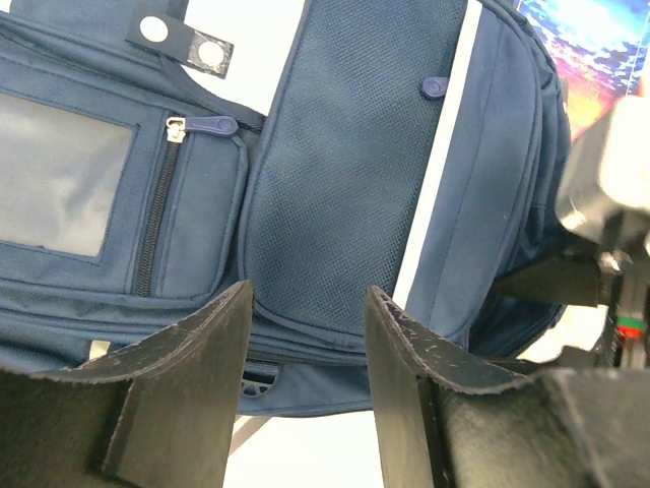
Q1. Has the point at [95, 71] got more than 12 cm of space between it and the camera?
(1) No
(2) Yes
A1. 2

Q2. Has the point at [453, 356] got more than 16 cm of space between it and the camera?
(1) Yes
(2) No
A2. 2

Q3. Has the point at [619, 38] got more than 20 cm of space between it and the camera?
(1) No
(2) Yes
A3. 2

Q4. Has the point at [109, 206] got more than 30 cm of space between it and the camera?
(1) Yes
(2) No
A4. 2

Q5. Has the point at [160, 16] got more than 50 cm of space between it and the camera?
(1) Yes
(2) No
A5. 2

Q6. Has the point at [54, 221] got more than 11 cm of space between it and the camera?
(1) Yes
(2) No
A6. 1

